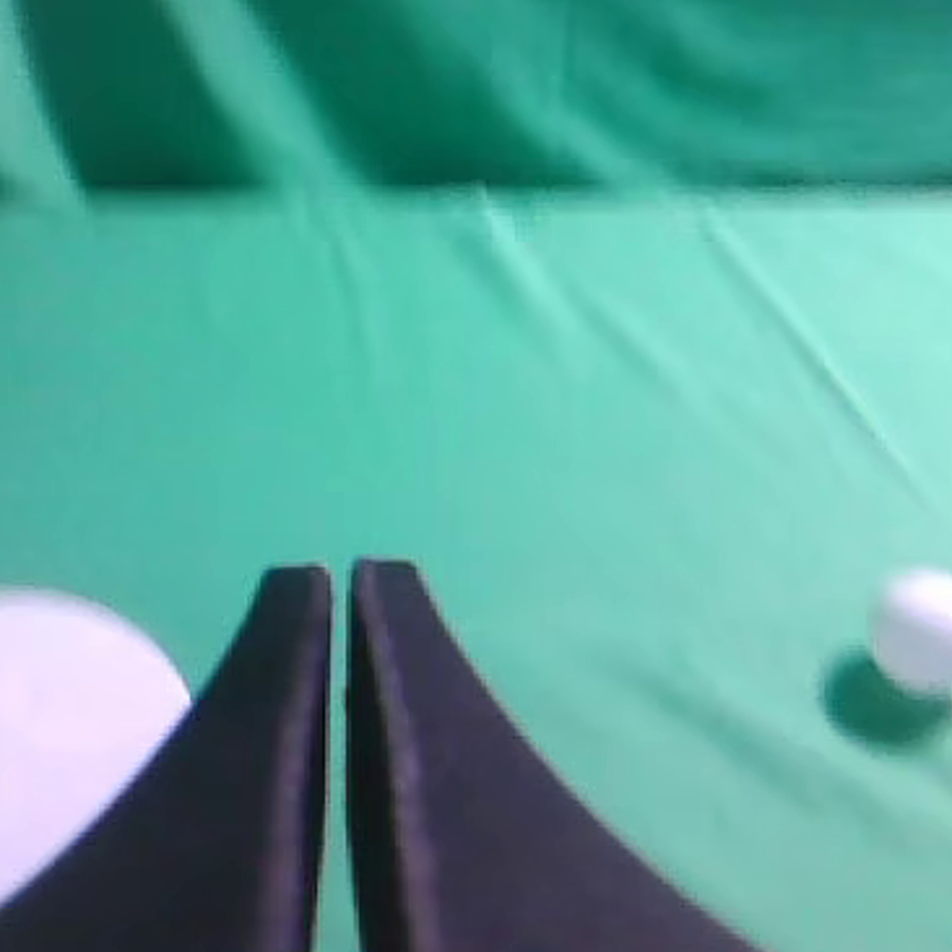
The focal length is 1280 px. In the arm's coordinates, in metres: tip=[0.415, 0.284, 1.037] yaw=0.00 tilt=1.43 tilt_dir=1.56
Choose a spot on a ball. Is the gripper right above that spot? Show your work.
Ball: pixel (935, 641)
Where the gripper would land: below the image
Error right in the image ≈ 0.207 m
Error up in the image ≈ 0.229 m
Image right, in the arm's axes = (cos(yaw), sin(yaw)) = (cos(0.00), sin(0.00)) = (1.000, 0.000)
Image up, in the arm's axes = (-sin(yaw), cos(yaw)) = (0.000, 1.000)
Move = error right · image right + error up · image up = 0.207 · (1.000, 0.000) + 0.229 · (0.000, 1.000) = (0.207, 0.229) m
Goal = tip + move = (0.415, 0.284) + (0.207, 0.229) = (0.622, 0.513) m
Distance to move = √(0.207² + 0.229²) = 0.309 m
Lined up (within 0.02 m)? 0.309 ≥ 0.02, so no
